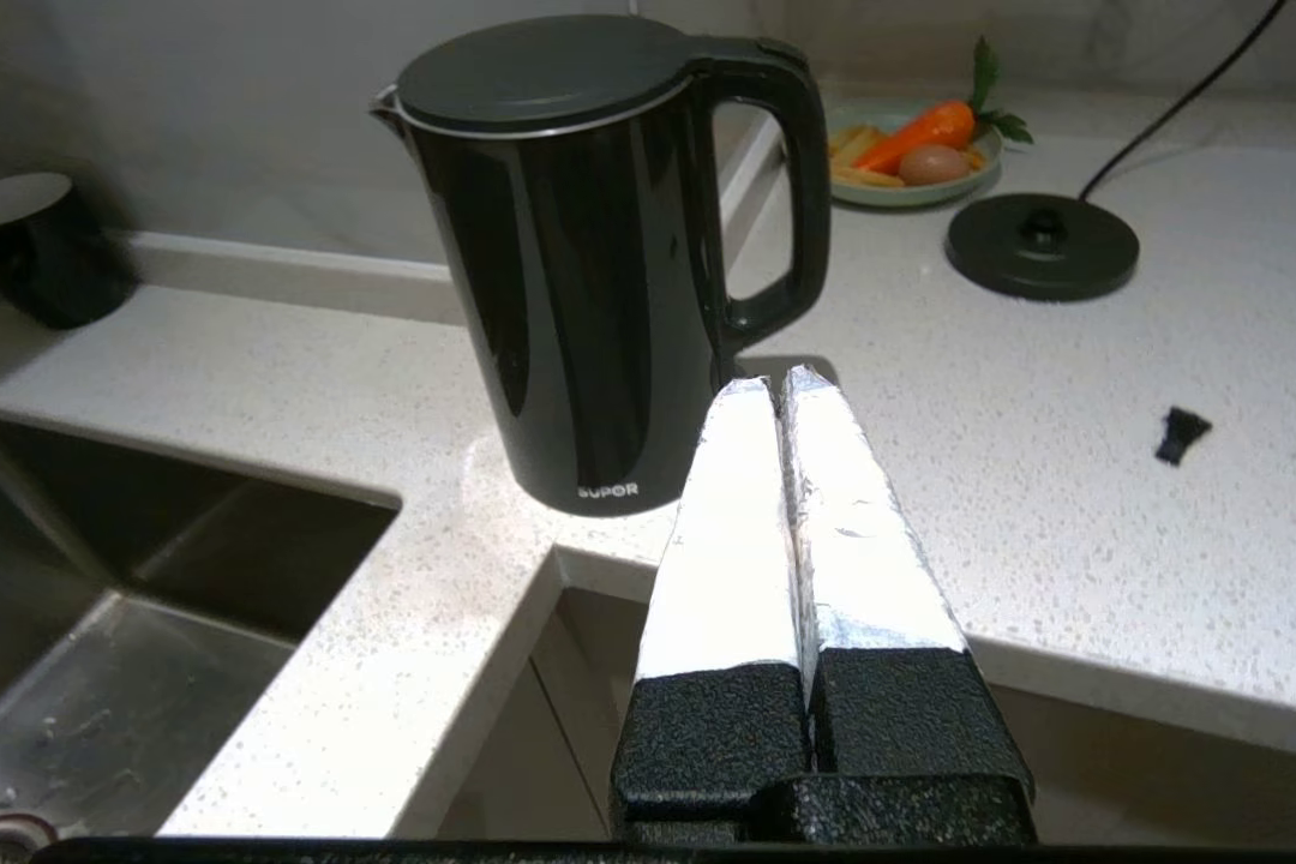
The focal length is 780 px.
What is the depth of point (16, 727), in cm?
61.4
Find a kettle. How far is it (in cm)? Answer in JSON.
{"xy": [546, 112], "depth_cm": 30.1}
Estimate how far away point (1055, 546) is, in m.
0.415
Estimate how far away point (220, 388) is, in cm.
55.7
